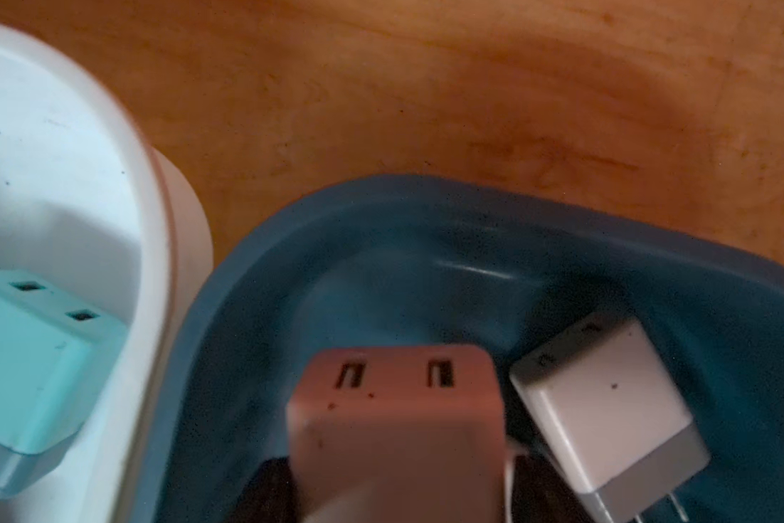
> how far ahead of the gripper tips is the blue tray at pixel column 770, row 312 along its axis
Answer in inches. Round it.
1
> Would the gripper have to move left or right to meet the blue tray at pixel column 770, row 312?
right
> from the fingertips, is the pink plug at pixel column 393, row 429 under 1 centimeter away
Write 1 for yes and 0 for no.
0
